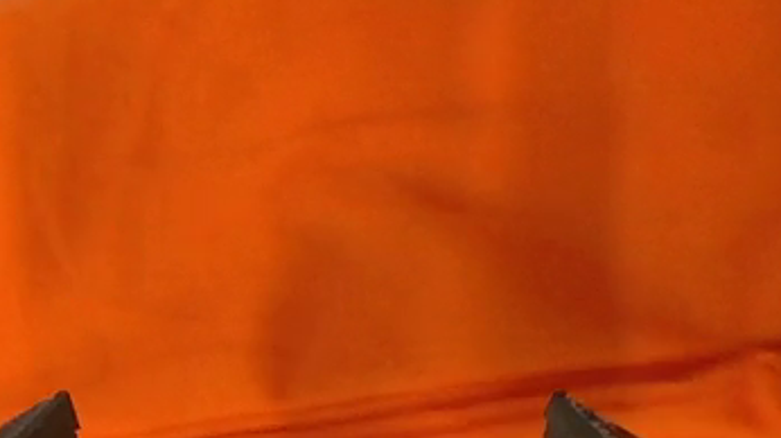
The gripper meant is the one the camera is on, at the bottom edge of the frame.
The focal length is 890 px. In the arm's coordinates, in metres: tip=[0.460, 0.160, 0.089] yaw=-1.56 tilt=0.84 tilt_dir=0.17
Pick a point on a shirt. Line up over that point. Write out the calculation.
Shirt: pixel (346, 208)
Going straight down, the gripper lands at: (350, 379)
Offset right in the picture: about -0.001 m
Offset up in the picture: about 0.040 m
Picture right, in the arm's axes = (cos(yaw), sin(yaw)) = (cos(-1.56), sin(-1.56)) = (0.011, -1.000)
Picture up, in the arm's axes = (-sin(yaw), cos(yaw)) = (1.000, 0.011)
Move = offset right * picture right + offset up * picture up = -0.001 * (0.011, -1.000) + 0.040 * (1.000, 0.011) = (0.040, 0.001) m
New position = tip + move = (0.460, 0.160) + (0.040, 0.001) = (0.500, 0.161) m
Length of the move = sqrt(0.040^2 + 0.001^2) = 0.040 m
Already lined up (within 0.02 m)? 0.040 >= 0.02, so no
